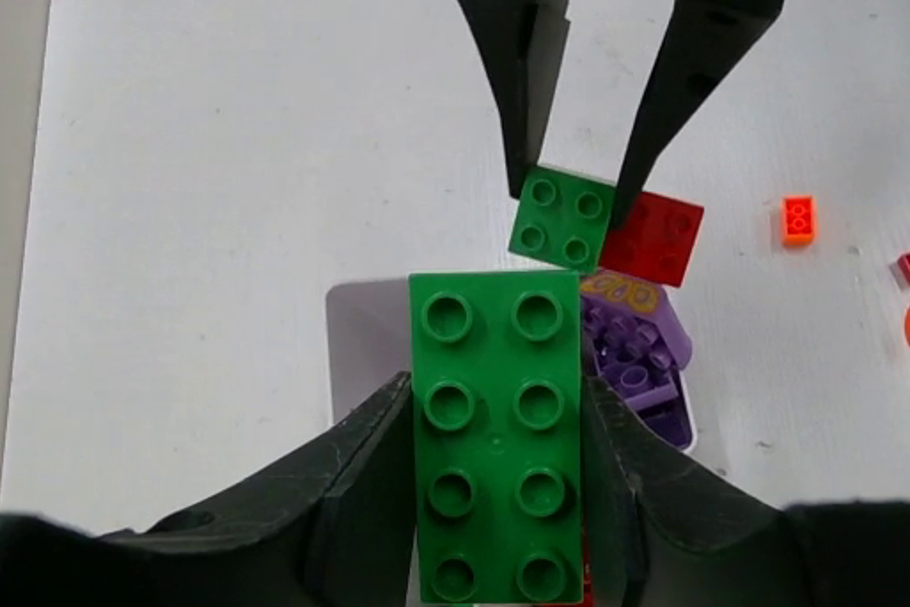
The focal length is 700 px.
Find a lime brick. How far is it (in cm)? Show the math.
Position in the image: (497, 375)
Opposite edges: (494, 273), (501, 602)
Apparent size = sqrt((501 - 494)^2 + (602 - 273)^2) = 329 px
Actual size ≈ 6.3 cm
Distance = focal length * actual size / apparent size = 700 * 6.3 / 329 = 13.4 cm
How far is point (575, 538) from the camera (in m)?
0.132
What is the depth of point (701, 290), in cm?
40.1
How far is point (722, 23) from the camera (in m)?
0.152
